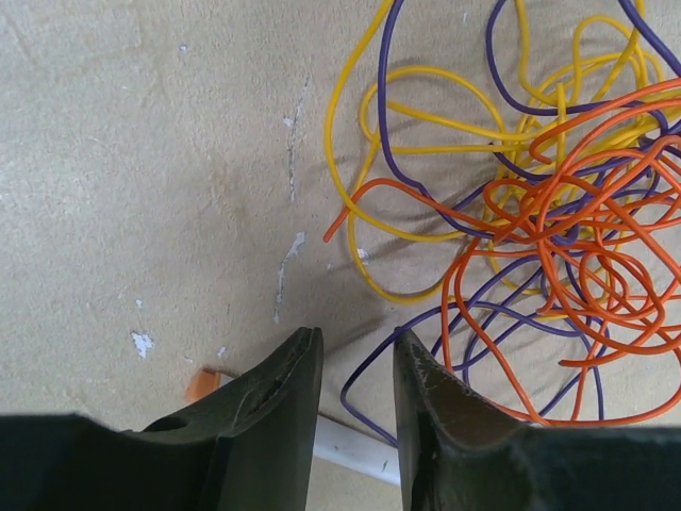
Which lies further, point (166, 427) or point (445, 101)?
point (445, 101)

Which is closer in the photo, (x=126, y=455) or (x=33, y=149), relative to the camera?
(x=126, y=455)

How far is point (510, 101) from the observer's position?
0.478ft

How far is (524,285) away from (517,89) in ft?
0.229

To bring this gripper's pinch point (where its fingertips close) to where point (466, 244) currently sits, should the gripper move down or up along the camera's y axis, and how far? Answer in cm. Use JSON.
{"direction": "up", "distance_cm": 3.0}

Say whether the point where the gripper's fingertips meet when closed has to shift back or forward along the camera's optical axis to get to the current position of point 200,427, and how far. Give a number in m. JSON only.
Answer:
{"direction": "back", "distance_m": 0.077}

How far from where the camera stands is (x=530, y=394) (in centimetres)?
18.6

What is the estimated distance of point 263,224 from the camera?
0.462 ft

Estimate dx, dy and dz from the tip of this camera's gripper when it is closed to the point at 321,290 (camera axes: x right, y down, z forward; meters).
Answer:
(-0.011, -0.015, 0.003)

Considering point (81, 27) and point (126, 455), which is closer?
point (126, 455)

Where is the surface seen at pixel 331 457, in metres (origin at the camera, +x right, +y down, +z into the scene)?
(-0.003, 0.069, 0.157)

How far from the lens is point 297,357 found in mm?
112

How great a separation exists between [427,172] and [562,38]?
2.58 inches

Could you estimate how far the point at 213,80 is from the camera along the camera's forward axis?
0.127 metres

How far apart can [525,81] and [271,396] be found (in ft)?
0.415

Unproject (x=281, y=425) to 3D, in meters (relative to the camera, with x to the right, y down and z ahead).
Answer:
(-0.010, 0.030, 0.082)

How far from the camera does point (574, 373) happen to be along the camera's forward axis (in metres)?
0.190

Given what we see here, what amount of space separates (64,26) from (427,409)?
0.401 ft

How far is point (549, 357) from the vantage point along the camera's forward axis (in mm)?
183

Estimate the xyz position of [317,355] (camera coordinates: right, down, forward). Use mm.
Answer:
(-6, 27, 127)

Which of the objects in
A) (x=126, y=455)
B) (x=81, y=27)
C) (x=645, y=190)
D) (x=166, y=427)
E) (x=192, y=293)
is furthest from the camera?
(x=645, y=190)

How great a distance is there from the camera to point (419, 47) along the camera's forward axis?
138 mm

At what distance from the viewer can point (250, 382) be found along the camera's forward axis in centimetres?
9.6

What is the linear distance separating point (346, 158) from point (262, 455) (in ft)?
0.310

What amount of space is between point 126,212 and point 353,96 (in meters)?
0.072

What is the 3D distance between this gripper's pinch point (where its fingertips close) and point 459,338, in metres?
0.045

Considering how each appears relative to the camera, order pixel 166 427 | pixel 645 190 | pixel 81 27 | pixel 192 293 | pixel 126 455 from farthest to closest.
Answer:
pixel 645 190
pixel 192 293
pixel 81 27
pixel 166 427
pixel 126 455
